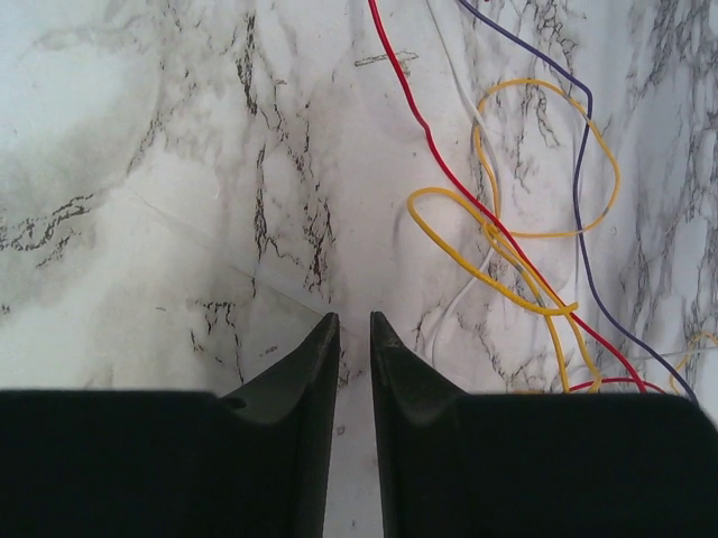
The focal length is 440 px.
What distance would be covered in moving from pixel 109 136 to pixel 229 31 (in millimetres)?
48

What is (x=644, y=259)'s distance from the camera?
9.98 inches

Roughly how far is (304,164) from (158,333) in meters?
0.069

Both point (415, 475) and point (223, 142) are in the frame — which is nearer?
point (415, 475)

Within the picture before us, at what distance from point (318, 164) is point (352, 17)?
2.13 inches

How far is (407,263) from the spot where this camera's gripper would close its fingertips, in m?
0.037

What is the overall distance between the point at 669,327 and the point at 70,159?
318 mm

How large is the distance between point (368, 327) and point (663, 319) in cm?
21.2

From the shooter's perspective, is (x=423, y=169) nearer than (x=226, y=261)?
No

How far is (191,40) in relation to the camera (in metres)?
0.127

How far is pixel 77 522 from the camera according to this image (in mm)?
28

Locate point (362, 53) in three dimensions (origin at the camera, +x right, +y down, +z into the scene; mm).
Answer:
(1, -77, 155)

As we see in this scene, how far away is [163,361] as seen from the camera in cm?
12.7

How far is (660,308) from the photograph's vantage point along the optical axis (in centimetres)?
26.5

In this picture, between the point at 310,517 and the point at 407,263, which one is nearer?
the point at 310,517

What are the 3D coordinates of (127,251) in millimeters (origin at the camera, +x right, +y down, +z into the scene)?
(-65, -5, 121)

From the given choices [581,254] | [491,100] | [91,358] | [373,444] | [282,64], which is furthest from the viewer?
[581,254]

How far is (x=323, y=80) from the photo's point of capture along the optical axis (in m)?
0.148

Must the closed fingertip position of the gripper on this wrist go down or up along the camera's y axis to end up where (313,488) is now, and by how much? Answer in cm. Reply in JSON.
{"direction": "down", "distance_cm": 1.9}

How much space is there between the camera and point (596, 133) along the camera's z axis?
22.5 cm

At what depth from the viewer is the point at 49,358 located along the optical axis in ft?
0.372

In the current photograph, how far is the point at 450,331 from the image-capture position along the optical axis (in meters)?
0.181

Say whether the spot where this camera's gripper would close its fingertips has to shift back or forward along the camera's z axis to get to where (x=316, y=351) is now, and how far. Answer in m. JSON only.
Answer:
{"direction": "back", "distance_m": 0.042}

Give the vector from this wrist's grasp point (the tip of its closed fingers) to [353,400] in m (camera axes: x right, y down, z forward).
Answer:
(0.003, 0.029, 0.011)

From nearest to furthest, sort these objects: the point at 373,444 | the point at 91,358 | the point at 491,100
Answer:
the point at 91,358, the point at 373,444, the point at 491,100

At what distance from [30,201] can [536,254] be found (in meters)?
0.192

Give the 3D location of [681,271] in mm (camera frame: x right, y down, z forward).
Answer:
(203, 0, 276)
